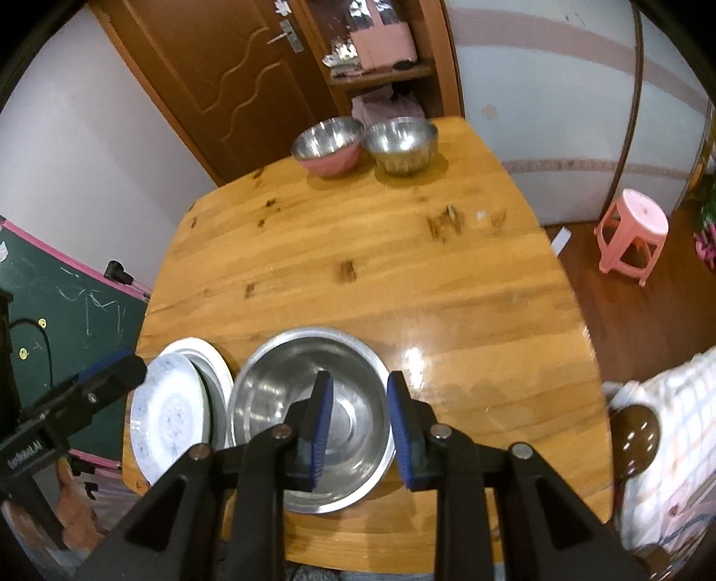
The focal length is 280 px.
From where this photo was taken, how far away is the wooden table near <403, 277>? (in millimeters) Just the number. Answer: 284
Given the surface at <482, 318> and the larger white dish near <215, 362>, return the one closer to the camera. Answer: surface at <482, 318>
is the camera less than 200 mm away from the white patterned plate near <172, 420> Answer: no
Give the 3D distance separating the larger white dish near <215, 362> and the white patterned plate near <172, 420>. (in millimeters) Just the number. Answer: 110
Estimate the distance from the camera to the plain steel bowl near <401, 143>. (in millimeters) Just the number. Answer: 354
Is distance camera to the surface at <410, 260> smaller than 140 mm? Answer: no
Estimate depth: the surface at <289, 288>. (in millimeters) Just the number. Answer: 324
